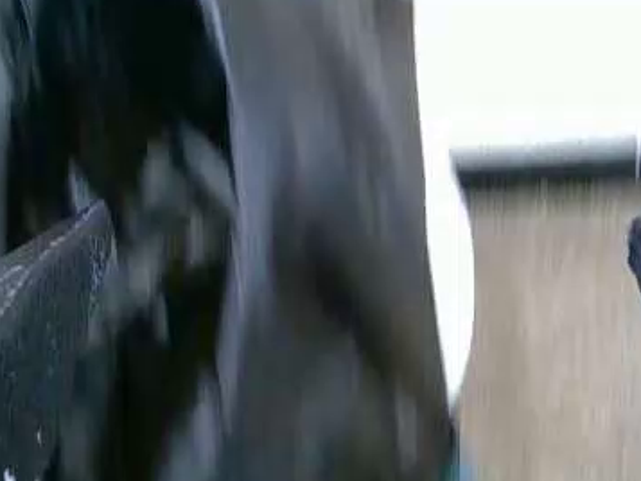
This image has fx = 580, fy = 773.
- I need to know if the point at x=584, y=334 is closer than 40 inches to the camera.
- yes
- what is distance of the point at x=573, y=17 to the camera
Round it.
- approx. 19 inches
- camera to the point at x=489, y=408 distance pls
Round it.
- approx. 22 inches
